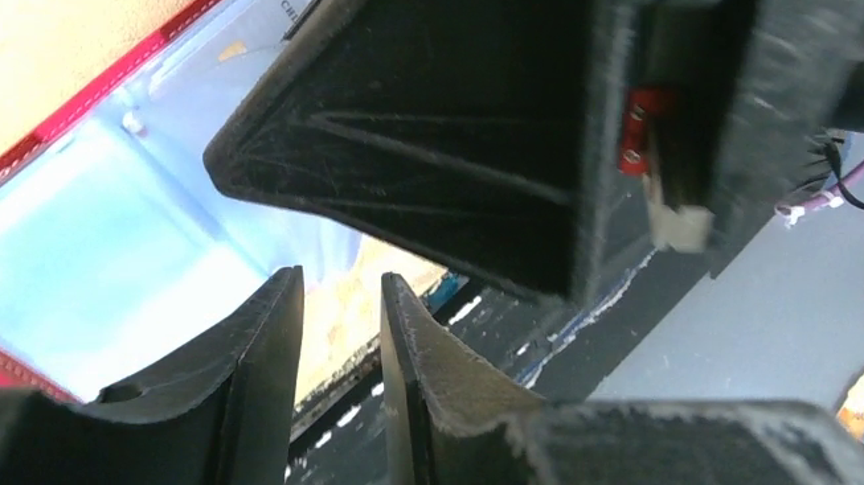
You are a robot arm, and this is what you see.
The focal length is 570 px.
Advance the TCP 0.29 in along its approach direction: would it remain short of the card holder at 87,255? yes
In the left-right direction, how far is the card holder at 87,255 from the fingers in inches? left 3.0 in
